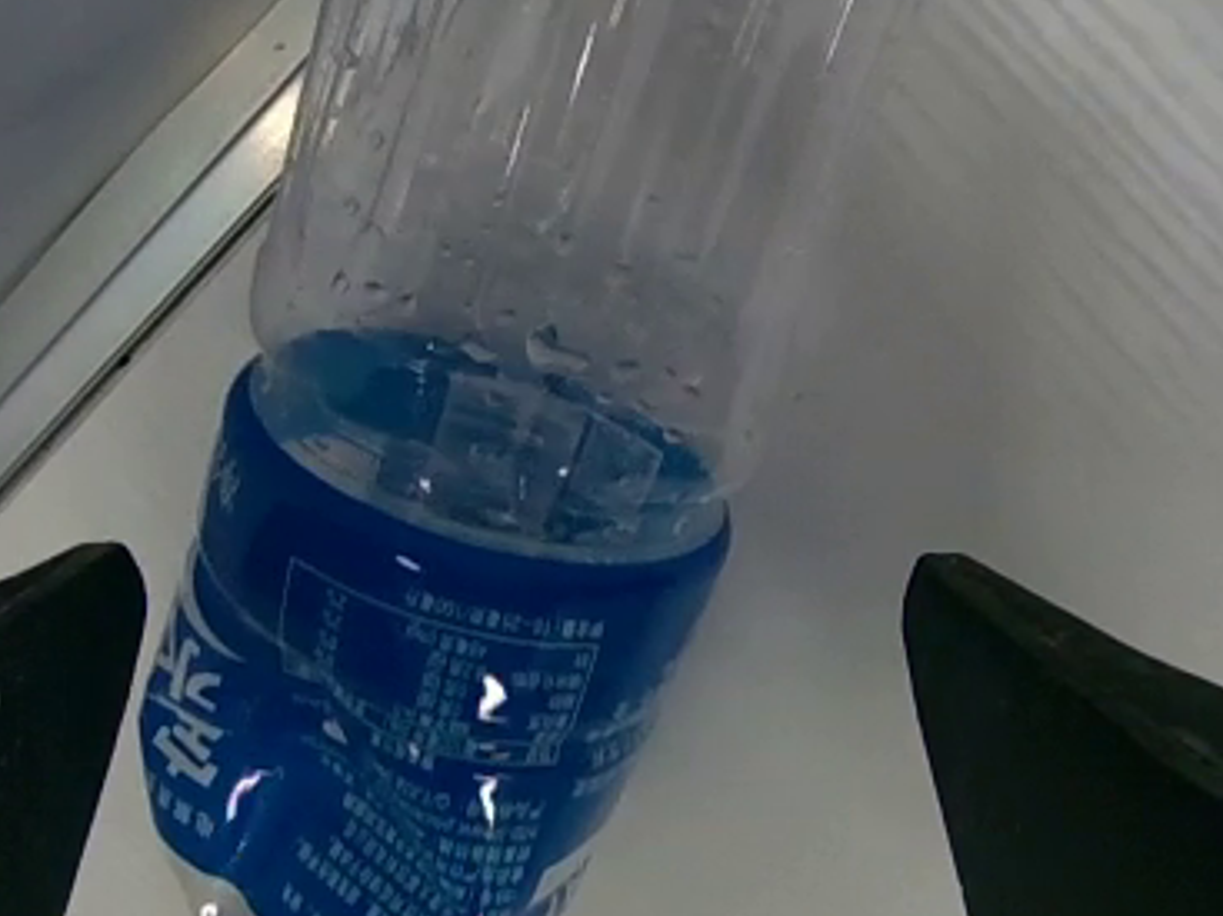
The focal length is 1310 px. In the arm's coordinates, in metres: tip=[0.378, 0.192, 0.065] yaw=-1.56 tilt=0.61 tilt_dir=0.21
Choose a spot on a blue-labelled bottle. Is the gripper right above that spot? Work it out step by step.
Blue-labelled bottle: pixel (434, 741)
Going straight down, the gripper lands at: (520, 575)
Gap right in the image ≈ -0.007 m
Gap up in the image ≈ -0.015 m
Image right, in the arm's axes = (cos(yaw), sin(yaw)) = (cos(-1.56), sin(-1.56)) = (0.011, -1.000)
Image up, in the arm's axes = (-sin(yaw), cos(yaw)) = (1.000, 0.011)
Move = gap right × image right + gap up × image up = -0.007 × (0.011, -1.000) + (-0.015) × (1.000, 0.011) = (-0.015, 0.007) m
Target = tip + move = (0.378, 0.192) + (-0.015, 0.007) = (0.363, 0.199) m
Length of the move = √((-0.015)² + 0.007²) = 0.017 m
Lined up (within 0.02 m)? 0.017 < 0.02, so yes
